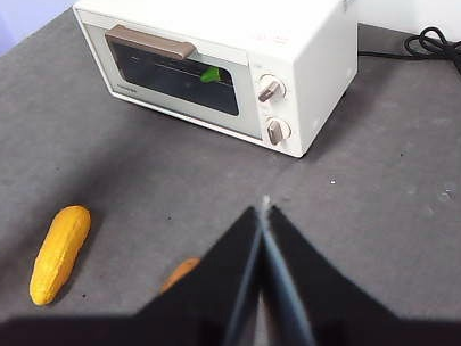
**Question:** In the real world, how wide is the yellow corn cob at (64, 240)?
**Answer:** About 4.5 cm.

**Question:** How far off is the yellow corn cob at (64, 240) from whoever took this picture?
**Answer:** About 64.9 cm.

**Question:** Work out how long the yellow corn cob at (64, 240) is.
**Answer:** About 12.9 cm.

